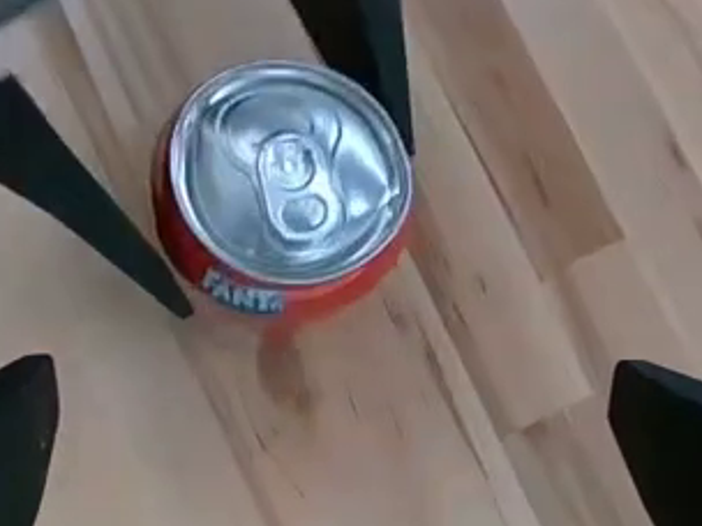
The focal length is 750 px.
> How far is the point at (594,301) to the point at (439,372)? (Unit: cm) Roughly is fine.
7 cm.
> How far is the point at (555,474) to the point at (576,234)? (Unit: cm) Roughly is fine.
10 cm.
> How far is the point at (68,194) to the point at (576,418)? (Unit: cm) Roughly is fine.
22 cm.
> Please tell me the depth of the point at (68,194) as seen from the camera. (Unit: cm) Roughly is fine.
16 cm.
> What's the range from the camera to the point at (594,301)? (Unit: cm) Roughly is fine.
32 cm.
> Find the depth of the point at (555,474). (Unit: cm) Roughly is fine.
30 cm.
